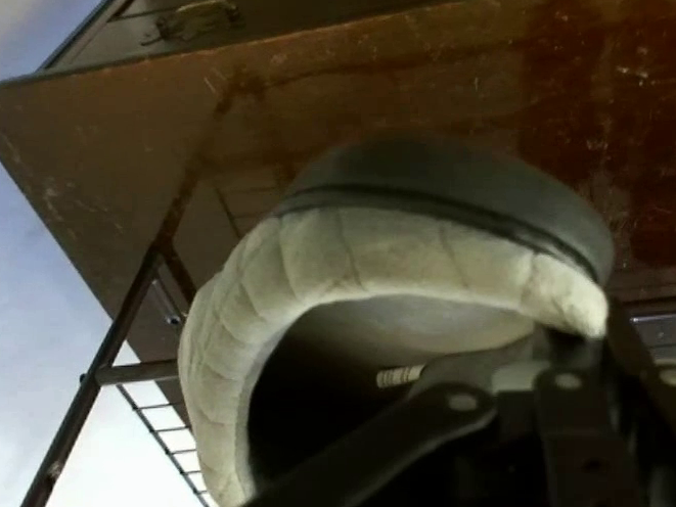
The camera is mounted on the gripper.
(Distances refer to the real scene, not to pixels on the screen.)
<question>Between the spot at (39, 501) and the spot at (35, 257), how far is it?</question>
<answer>It's about 65.6 centimetres.</answer>
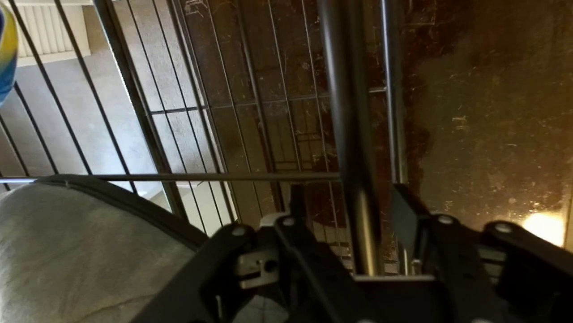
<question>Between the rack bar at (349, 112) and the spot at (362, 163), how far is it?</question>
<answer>It's about 2.0 centimetres.</answer>
